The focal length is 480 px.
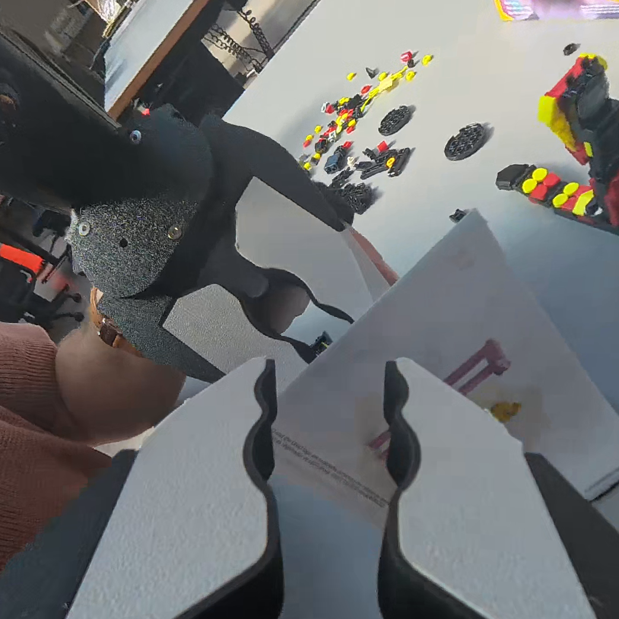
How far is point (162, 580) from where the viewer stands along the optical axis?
6.3 cm

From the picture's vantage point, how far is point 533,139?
344 mm

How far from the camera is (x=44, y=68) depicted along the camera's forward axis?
0.163 m

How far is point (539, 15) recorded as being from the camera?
417 mm

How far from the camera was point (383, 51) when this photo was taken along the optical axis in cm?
60.3

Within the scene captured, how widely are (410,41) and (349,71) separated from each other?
0.093m

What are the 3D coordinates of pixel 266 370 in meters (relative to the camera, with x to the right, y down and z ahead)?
(-0.010, 0.016, 0.118)

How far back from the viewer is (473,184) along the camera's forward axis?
0.360 metres

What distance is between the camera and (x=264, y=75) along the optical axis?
34.83 inches

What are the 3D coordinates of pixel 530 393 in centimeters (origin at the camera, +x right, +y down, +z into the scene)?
(7.6, 3.0, 15.6)

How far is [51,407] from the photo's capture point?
398 millimetres

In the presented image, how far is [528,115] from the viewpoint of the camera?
0.362 m

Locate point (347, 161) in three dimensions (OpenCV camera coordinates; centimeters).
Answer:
(4.0, -13.5, 50.3)
